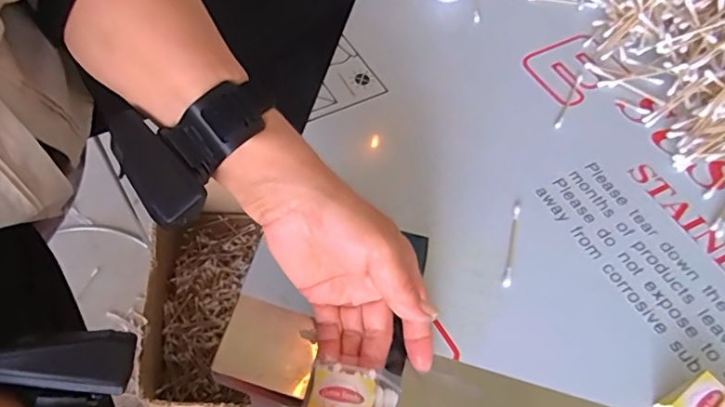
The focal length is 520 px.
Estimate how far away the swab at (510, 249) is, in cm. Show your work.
Edges: (516, 199), (505, 288)
Physical span ≈ 6.9 cm
Span in pixels = √((516 - 505)² + (288 - 199)²) = 90 px
Distance from the camera = focal length × physical span / span in pixels = 520 × 6.9 / 90 = 39.9 cm
